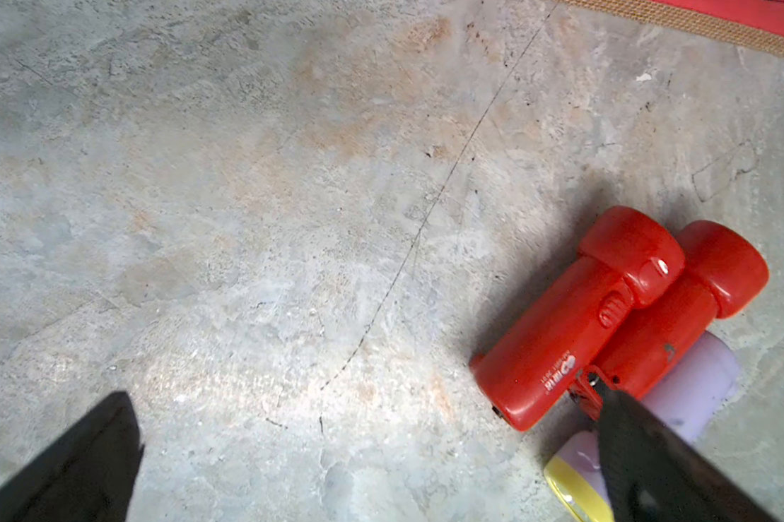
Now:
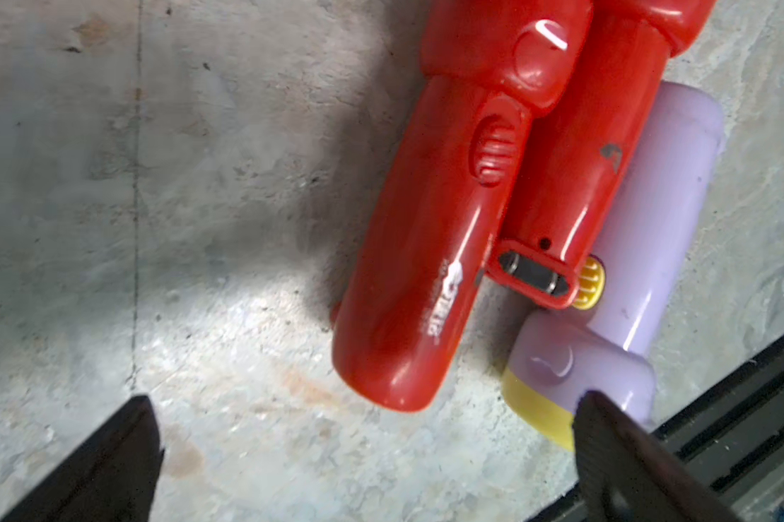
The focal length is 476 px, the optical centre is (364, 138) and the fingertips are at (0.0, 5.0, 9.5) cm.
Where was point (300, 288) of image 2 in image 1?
[464, 331]
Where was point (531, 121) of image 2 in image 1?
[632, 307]
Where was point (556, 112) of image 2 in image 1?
[646, 310]
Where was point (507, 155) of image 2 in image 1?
[618, 314]
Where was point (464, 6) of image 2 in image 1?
[618, 230]
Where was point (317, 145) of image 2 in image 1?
[506, 259]
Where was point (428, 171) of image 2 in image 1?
[570, 303]
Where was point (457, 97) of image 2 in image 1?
[599, 273]
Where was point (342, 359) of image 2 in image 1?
[486, 377]
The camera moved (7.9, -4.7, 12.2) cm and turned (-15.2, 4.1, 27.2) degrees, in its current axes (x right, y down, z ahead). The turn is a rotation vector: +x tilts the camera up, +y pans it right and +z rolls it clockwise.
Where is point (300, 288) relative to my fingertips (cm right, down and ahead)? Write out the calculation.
Match in image 1: (464, 331)
Lens distortion: small
With the camera's turn undone = (464, 331) rotated by (15.2, -4.1, -27.2) degrees = (469, 144)
Parallax in x = 469 - 300 = 169 px
Pixels from centre = 469 - 364 = 105 px
Depth = (focal length * move right - pixels from centre * move ahead) / parallax = (476 * 7.9 - 105 * 12.2) / 169 = (3760.4 - 1281) / 169 = 2479.4 / 169 = 14.7 cm
Right of the camera ≈ -2.0 cm
Down from the camera ≈ 4.3 cm
Offset = (right, down, depth) - fingertips = (-2.0, 4.3, 14.7) - (0.0, 5.0, 9.5) = (-2.0, -0.7, 5.2) cm
Would closing now pinch that exact spot? no
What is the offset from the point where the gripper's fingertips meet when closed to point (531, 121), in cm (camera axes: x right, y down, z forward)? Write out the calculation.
Match in image 1: (632, 307)
Lens distortion: small
With the camera's turn undone = (632, 307) rotated by (15.2, -4.1, -27.2) degrees = (600, 52)
Parallax in x = 600 - 531 = 69 px
Pixels from centre = 600 - 364 = 236 px
Depth = (focal length * move right - pixels from centre * move ahead) / parallax = (476 * 7.9 - 236 * 12.2) / 69 = (3760.4 - 2879.2) / 69 = 881.2 / 69 = 12.8 cm
Right of the camera = (x - centre x) * depth / focal length = (531 - 364) * 12.8 / 476 = 4.5 cm
Down from the camera = (y - centre y) * depth / focal length = (121 - 138) * 12.8 / 476 = -0.5 cm
Offset = (right, down, depth) - fingertips = (4.5, -0.5, 12.8) - (0.0, 5.0, 9.5) = (4.5, -5.5, 3.3) cm
Would closing now pinch that exact spot? no
